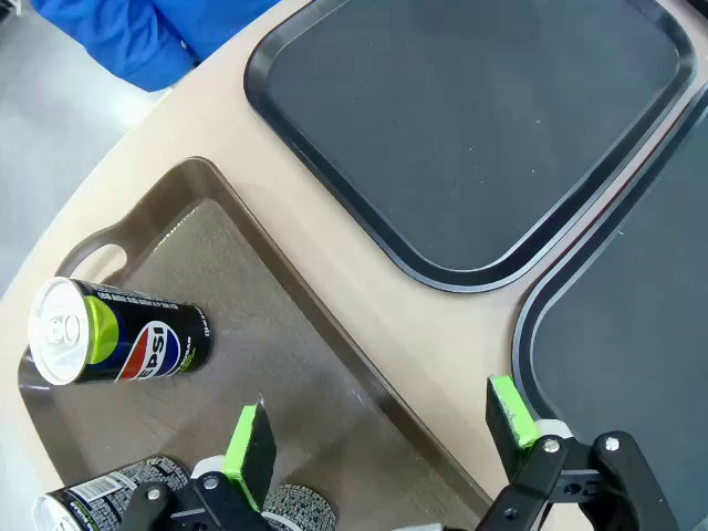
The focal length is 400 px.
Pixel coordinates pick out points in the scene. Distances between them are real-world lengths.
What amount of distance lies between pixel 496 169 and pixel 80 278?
0.335 metres

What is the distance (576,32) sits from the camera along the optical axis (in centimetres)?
24.1

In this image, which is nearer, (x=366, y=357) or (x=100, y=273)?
(x=366, y=357)

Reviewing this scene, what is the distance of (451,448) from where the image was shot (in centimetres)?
22.5

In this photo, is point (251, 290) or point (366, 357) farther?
point (251, 290)

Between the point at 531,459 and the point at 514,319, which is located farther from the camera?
the point at 514,319

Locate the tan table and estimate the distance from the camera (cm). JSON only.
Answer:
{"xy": [377, 299], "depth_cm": 24.5}

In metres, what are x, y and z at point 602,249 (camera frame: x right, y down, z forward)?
(0.159, -0.014, 0.223)

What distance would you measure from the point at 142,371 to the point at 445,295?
0.589 ft

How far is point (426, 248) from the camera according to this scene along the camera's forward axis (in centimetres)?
24.2

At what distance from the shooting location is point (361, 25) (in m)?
0.272

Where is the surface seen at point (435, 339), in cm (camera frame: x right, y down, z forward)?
(4.9, 4.1, 23.6)

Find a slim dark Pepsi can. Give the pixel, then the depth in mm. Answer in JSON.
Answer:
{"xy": [116, 344], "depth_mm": 163}

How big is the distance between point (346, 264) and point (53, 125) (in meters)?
1.479

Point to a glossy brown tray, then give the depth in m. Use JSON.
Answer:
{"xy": [267, 331], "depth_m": 0.252}

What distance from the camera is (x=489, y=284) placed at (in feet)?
0.754

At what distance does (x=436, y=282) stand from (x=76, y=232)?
1.004 ft

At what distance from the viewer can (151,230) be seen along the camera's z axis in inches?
10.82

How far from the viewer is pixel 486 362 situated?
0.229 m

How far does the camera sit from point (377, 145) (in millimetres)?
256
